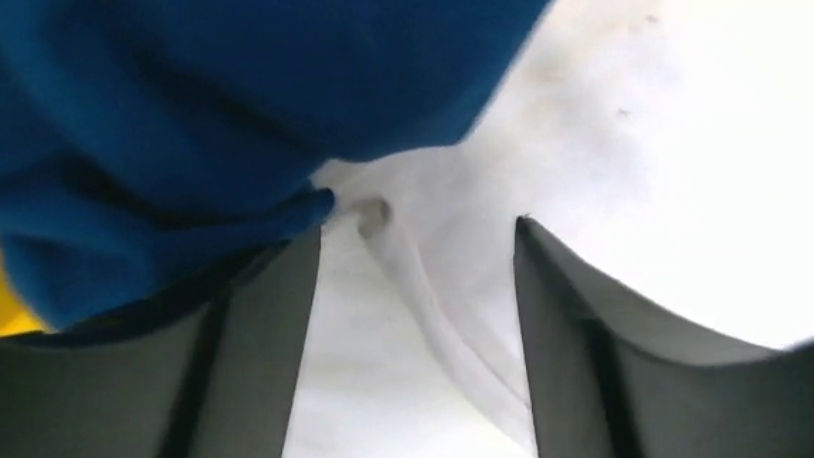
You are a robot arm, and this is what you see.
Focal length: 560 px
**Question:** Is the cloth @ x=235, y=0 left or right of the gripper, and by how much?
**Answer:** 2.9 cm left, approximately.

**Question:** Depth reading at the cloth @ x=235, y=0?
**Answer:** Roughly 9.5 cm from the viewpoint.

